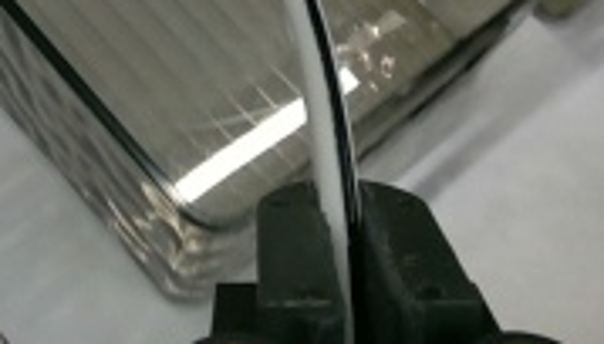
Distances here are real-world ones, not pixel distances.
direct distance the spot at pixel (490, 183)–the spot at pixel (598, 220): 4.2 cm
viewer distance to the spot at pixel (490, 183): 26.3 cm
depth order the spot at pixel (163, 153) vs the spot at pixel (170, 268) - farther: the spot at pixel (163, 153)
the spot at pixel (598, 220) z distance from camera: 26.7 cm
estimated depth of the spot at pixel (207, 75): 25.3 cm
